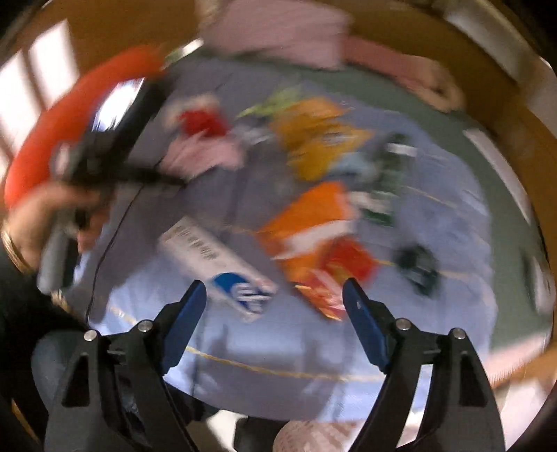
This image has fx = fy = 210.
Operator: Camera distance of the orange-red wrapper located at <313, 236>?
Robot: About 219mm.
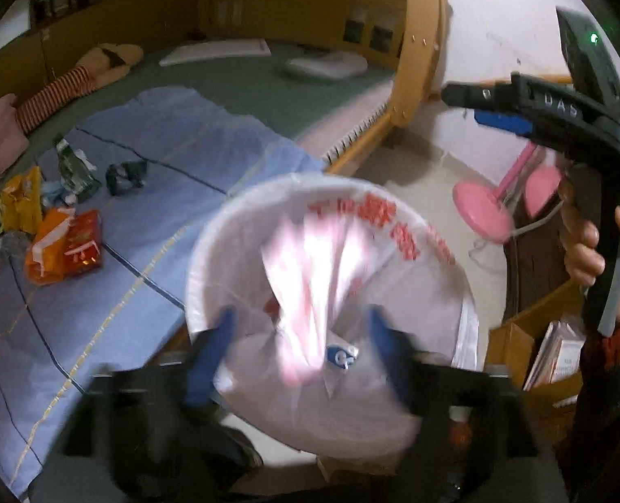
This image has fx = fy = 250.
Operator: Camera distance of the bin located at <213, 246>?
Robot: About 186mm.
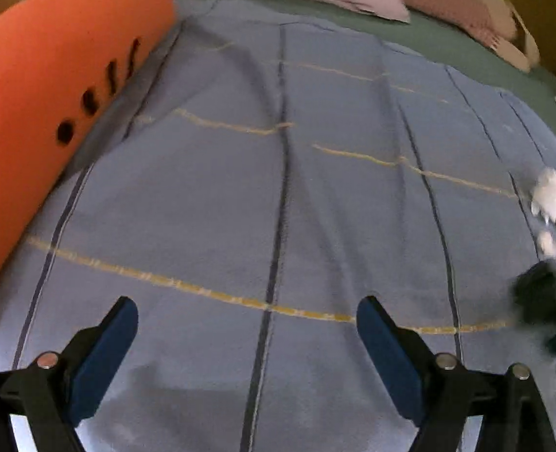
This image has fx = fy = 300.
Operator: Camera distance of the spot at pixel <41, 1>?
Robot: About 124mm.
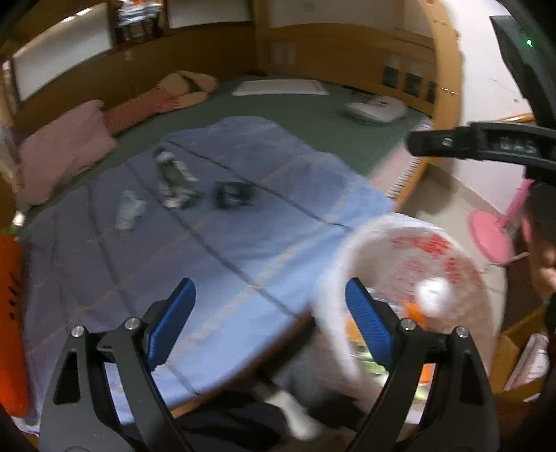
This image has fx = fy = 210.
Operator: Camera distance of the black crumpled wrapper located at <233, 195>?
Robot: About 356mm.
